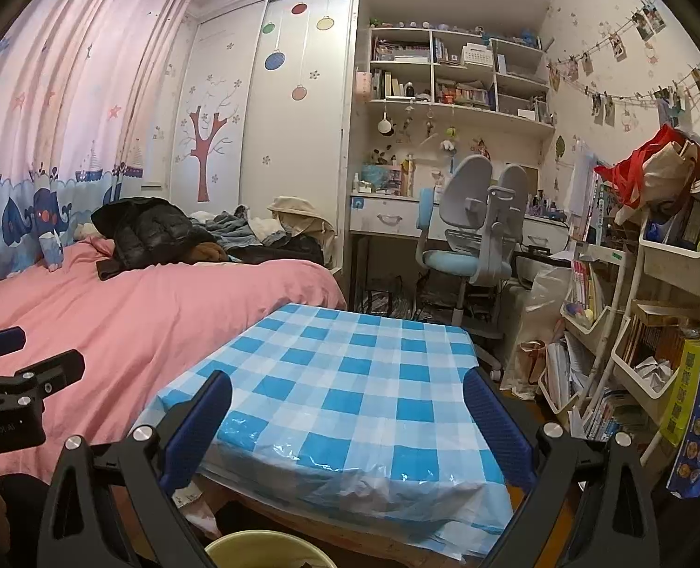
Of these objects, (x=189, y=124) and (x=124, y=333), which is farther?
(x=189, y=124)

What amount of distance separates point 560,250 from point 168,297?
174.0 cm

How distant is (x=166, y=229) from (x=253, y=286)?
57.6 centimetres

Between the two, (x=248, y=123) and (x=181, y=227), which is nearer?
(x=181, y=227)

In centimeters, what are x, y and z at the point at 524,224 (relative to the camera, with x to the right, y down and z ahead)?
(92.5, -32.3, 129.5)

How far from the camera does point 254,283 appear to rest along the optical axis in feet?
2.621

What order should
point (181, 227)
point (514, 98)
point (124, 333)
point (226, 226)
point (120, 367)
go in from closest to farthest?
point (120, 367), point (124, 333), point (181, 227), point (226, 226), point (514, 98)

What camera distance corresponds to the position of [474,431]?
328 mm

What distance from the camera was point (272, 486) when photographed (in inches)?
11.27

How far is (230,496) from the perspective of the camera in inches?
16.25

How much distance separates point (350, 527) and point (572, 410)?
0.729 metres

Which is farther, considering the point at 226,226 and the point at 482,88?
the point at 482,88

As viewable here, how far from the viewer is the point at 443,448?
30.2cm

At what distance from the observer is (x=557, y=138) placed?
1.283 meters

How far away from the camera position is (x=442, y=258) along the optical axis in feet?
3.800

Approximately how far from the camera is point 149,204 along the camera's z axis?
1.135m

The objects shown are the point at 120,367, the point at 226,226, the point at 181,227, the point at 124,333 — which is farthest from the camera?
the point at 226,226

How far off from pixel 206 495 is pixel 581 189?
4.484 feet

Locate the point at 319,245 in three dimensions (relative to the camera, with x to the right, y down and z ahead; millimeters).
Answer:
(-152, -190, 1412)

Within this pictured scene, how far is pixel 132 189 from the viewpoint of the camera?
122.1cm

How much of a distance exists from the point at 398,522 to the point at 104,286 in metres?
0.989

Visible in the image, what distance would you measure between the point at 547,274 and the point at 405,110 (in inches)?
50.49

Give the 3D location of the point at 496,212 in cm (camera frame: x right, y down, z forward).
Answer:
(53.9, -26.5, 93.4)
